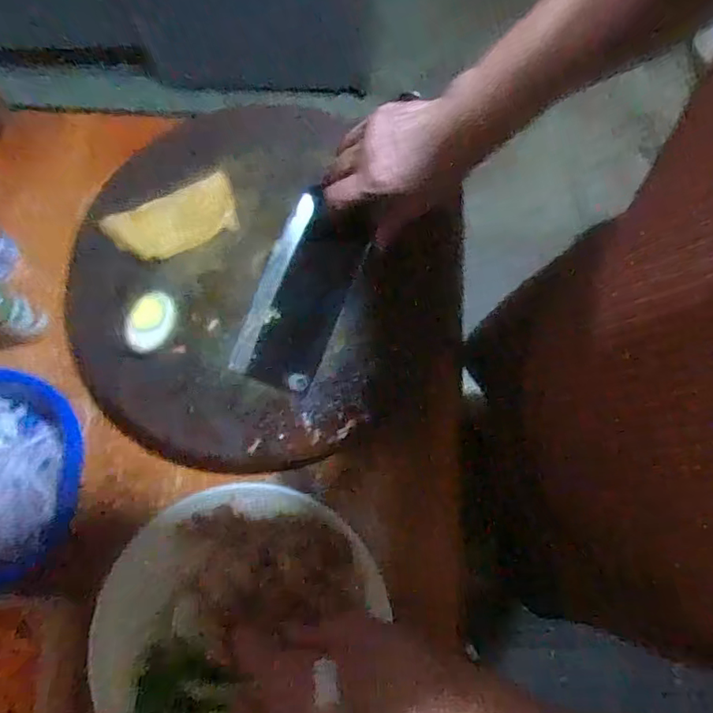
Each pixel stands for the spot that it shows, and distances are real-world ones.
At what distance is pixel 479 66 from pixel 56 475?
0.50 metres

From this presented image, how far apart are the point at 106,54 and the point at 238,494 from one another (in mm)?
431

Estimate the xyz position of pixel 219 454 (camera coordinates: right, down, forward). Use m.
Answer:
(-0.124, 0.089, 0.481)

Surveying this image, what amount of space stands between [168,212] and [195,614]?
36.5 cm

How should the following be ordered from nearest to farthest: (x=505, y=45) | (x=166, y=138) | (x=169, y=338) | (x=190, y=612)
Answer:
(x=505, y=45) < (x=190, y=612) < (x=169, y=338) < (x=166, y=138)

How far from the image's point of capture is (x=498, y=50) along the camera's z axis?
1.274 ft

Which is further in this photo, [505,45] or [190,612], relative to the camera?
[190,612]

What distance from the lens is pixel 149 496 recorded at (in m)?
0.49

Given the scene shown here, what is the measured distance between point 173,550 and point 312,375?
0.625 feet

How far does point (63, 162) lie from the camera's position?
0.59 metres

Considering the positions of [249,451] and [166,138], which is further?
[166,138]

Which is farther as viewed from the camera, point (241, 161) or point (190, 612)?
point (241, 161)

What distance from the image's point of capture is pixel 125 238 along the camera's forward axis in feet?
1.67

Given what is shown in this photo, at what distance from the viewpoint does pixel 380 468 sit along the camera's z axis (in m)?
0.46

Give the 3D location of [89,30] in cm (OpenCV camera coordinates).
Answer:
(-23.9, -29.2, 47.3)

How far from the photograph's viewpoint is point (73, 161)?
59.8 cm

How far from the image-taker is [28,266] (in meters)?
0.57

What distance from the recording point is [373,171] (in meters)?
0.42

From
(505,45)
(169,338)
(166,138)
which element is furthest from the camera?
(166,138)

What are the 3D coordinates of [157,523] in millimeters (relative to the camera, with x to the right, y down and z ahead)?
(-174, 146, 461)

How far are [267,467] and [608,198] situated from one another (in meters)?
0.37

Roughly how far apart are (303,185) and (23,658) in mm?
473

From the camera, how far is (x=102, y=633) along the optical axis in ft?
1.43
